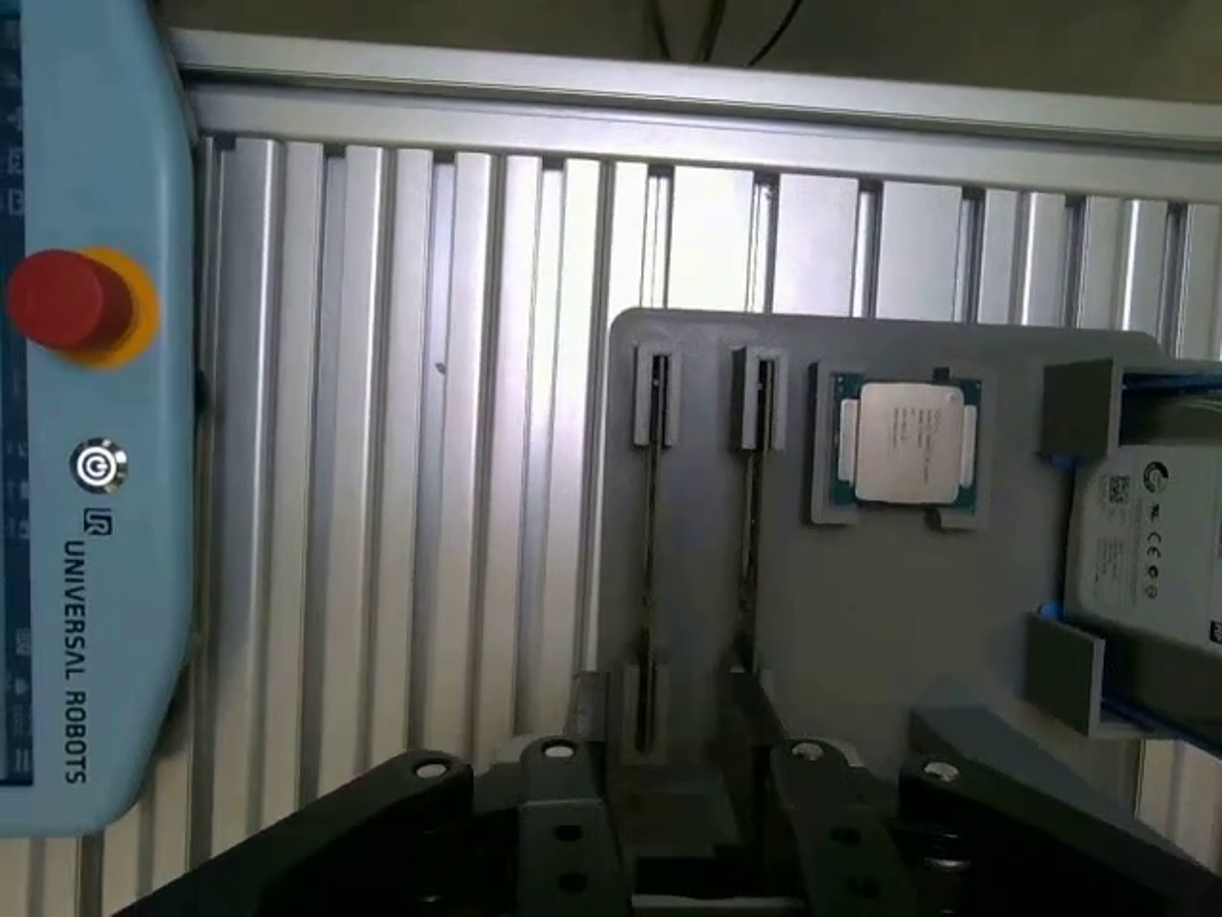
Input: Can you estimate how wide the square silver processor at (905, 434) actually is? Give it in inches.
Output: 2 in, roughly.
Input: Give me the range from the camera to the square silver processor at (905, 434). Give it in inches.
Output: Somewhere near 10 in.
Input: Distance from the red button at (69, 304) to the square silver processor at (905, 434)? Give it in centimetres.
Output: About 27 cm.
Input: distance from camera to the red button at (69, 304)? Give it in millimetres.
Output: Roughly 214 mm.
